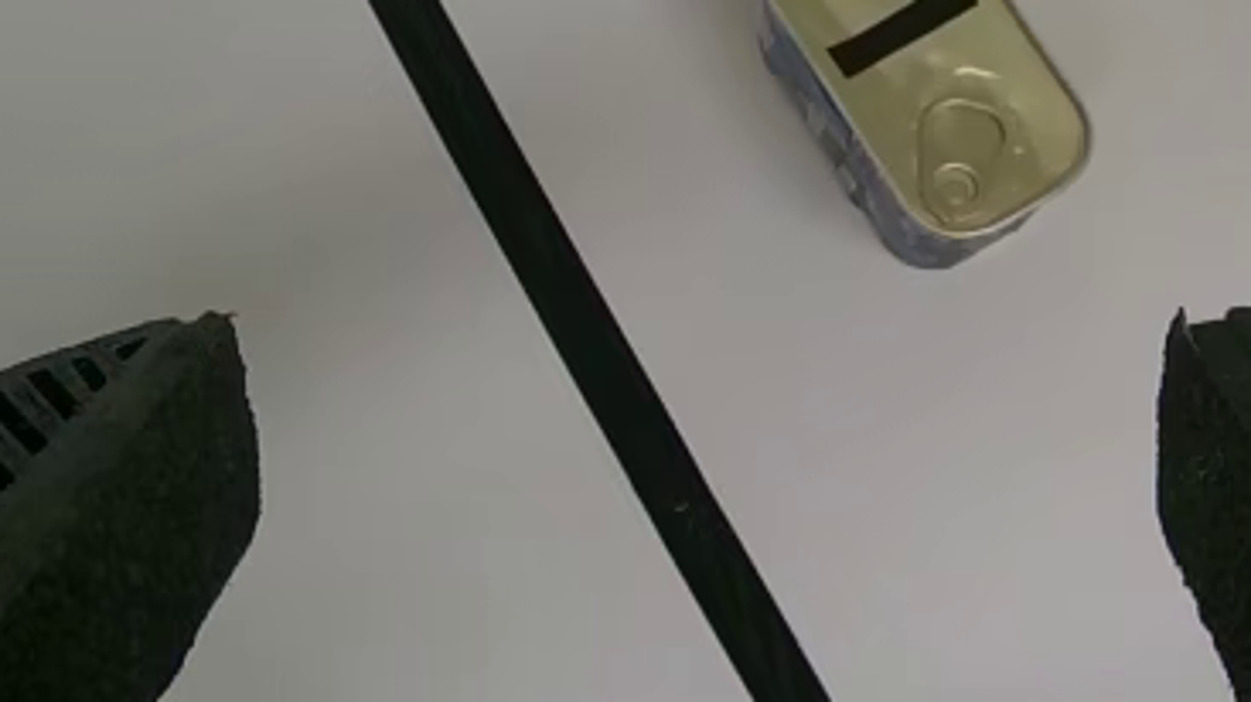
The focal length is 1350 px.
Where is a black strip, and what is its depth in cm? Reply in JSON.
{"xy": [928, 11], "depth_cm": 35.6}
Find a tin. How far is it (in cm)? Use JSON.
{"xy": [945, 120], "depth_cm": 34.9}
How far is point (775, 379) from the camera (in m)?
0.375
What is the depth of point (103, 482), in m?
0.091
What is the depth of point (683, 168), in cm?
38.8
